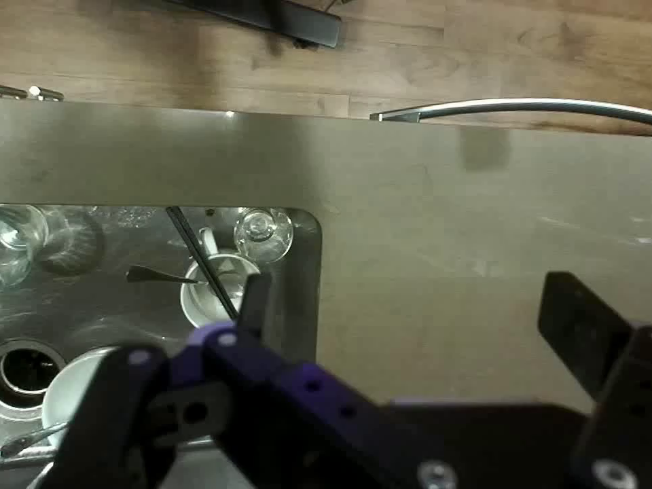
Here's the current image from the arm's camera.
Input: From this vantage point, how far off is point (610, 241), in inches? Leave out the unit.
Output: 24.6
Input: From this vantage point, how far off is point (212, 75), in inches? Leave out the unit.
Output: 58.2
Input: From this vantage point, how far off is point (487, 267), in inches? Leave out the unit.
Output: 23.2
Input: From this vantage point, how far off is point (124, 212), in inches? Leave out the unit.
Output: 23.9
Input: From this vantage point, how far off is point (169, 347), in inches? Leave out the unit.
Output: 26.5
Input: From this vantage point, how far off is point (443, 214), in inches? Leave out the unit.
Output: 22.1
